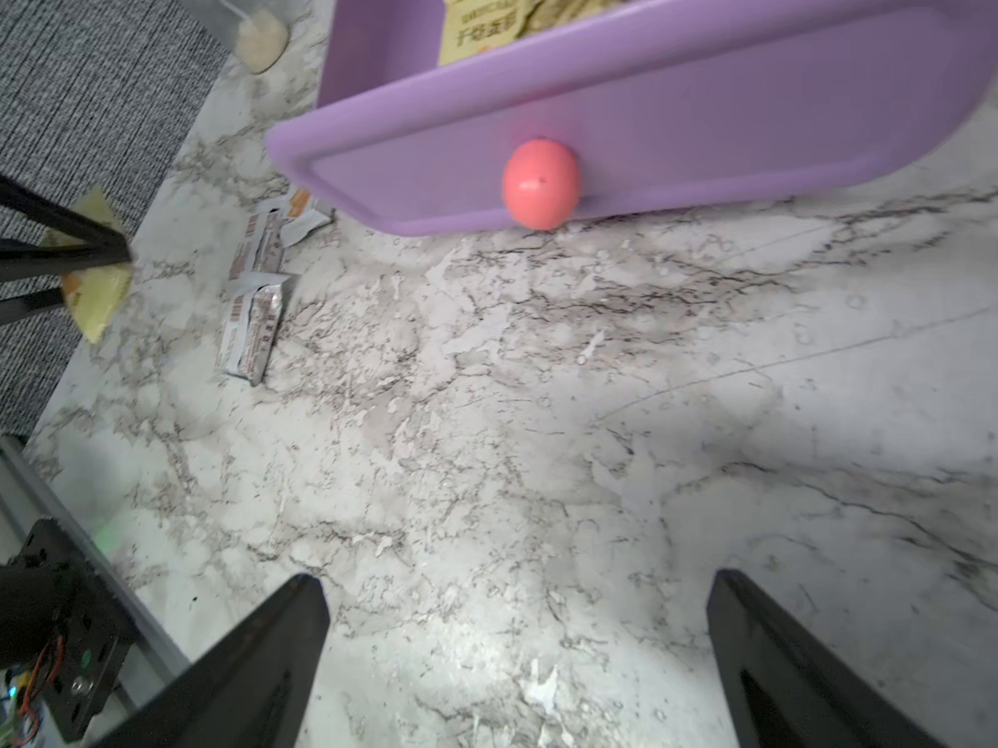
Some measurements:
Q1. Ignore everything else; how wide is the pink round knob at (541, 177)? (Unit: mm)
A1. 23 mm wide.

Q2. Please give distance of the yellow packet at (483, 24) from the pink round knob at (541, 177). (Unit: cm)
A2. 10.0 cm

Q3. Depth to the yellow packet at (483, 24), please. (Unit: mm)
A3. Looks like 173 mm.

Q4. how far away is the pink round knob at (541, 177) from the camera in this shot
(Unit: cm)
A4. Approximately 11.9 cm.

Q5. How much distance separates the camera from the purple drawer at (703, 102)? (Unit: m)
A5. I'd say 0.099 m.

